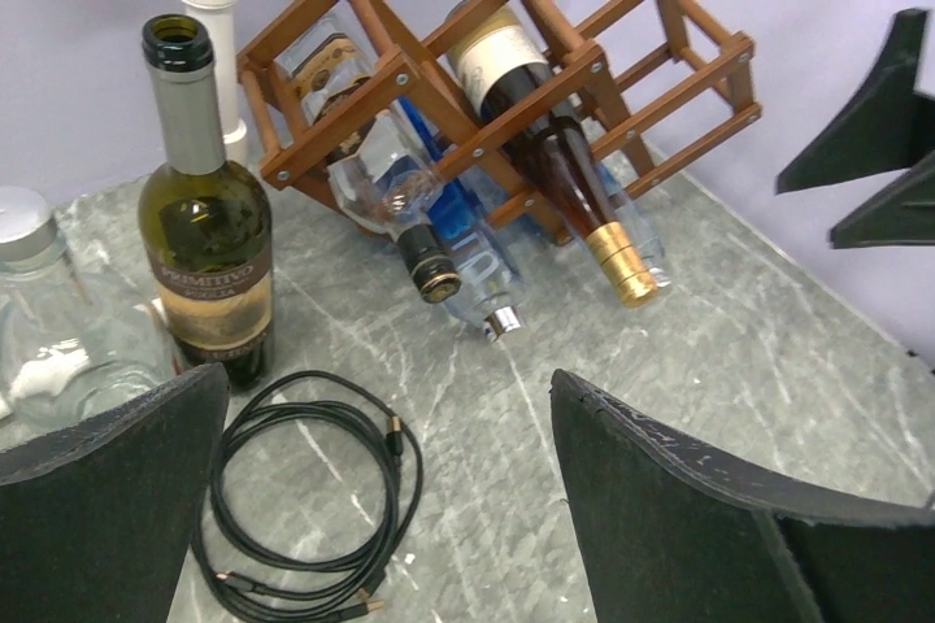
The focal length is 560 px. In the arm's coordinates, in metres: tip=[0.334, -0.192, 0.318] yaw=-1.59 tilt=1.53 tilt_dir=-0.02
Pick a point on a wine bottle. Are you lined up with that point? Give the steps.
Wine bottle: at (203, 197)
Where the gripper would land if it went straight down: (328, 595)
Offset right in the image: about -0.092 m
Offset up in the image: about 0.148 m
Image right, in the arm's axes = (cos(yaw), sin(yaw)) = (cos(-1.59), sin(-1.59)) = (-0.019, -1.000)
Image up, in the arm's axes = (-sin(yaw), cos(yaw)) = (1.000, -0.019)
Move = offset right * image right + offset up * image up = -0.092 * (-0.019, -1.000) + 0.148 * (1.000, -0.019) = (0.150, 0.089) m
Target = tip + move = (0.334, -0.192) + (0.150, 0.089) = (0.484, -0.103) m
Distance to move = sqrt(0.150^2 + 0.089^2) = 0.174 m
Lined up (within 0.02 m)? 0.174 >= 0.02, so no
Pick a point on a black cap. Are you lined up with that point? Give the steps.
Black cap: at (175, 38)
Where the gripper would land if it went straight down: (328, 595)
Offset right in the image: about -0.096 m
Offset up in the image: about 0.159 m
Image right, in the arm's axes = (cos(yaw), sin(yaw)) = (cos(-1.59), sin(-1.59)) = (-0.019, -1.000)
Image up, in the arm's axes = (-sin(yaw), cos(yaw)) = (1.000, -0.019)
Move = offset right * image right + offset up * image up = -0.096 * (-0.019, -1.000) + 0.159 * (1.000, -0.019) = (0.161, 0.093) m
Target = tip + move = (0.334, -0.192) + (0.161, 0.093) = (0.495, -0.099) m
Distance to move = sqrt(0.161^2 + 0.093^2) = 0.186 m
Lined up (within 0.02 m)? 0.186 >= 0.02, so no
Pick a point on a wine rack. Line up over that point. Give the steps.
Wine rack: at (409, 74)
Where the gripper would land if it went straight down: (328, 595)
Offset right in the image: about 0.013 m
Offset up in the image: about 0.261 m
Image right, in the arm's axes = (cos(yaw), sin(yaw)) = (cos(-1.59), sin(-1.59)) = (-0.019, -1.000)
Image up, in the arm's axes = (-sin(yaw), cos(yaw)) = (1.000, -0.019)
Move = offset right * image right + offset up * image up = 0.013 * (-0.019, -1.000) + 0.261 * (1.000, -0.019) = (0.261, -0.018) m
Target = tip + move = (0.334, -0.192) + (0.261, -0.018) = (0.595, -0.210) m
Distance to move = sqrt(0.261^2 + (-0.018)^2) = 0.262 m
Lined up to begin with (within 0.02 m)? 0.262 >= 0.02, so no
